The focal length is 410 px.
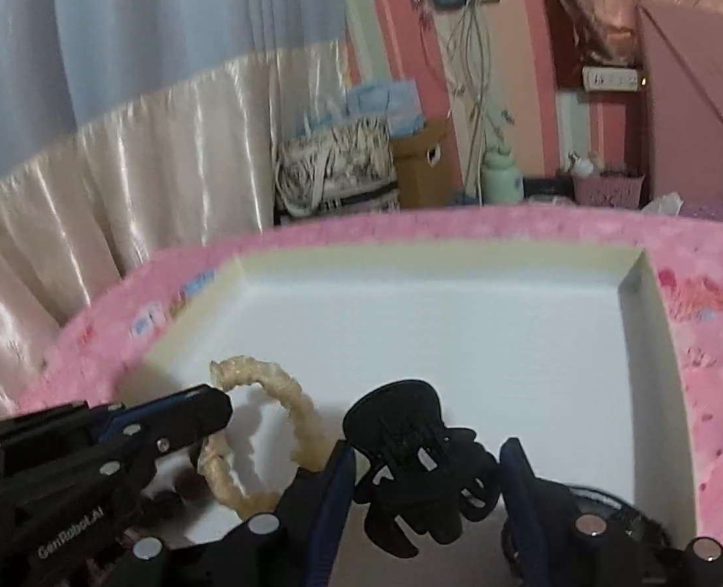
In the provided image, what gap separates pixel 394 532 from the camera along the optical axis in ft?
0.33

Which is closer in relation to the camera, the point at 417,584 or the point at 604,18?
the point at 417,584

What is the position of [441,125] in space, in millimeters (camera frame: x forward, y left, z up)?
(1017, -200, 459)

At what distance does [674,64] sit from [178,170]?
41.70 inches

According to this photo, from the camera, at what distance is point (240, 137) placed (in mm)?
643

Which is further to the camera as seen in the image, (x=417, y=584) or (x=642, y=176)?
(x=642, y=176)

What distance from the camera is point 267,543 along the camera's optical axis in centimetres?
6.6

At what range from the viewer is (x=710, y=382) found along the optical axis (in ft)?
0.49

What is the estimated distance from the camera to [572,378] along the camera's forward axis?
187 mm

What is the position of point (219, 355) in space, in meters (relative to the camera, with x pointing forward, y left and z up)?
(0.297, 0.110, -0.044)

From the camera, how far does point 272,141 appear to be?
0.74 meters

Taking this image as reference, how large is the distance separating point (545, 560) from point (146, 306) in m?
0.44

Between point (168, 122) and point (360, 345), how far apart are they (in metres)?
0.55

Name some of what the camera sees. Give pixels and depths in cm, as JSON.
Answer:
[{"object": "black plastic hair clip", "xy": [411, 489], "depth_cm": 9.3}, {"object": "shallow white rectangular box", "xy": [655, 331], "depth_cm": 16.9}]

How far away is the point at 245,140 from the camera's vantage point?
2.122 ft

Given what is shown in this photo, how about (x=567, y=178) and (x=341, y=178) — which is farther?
(x=567, y=178)

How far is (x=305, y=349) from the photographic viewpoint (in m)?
0.27

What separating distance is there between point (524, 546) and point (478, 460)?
3.0 centimetres
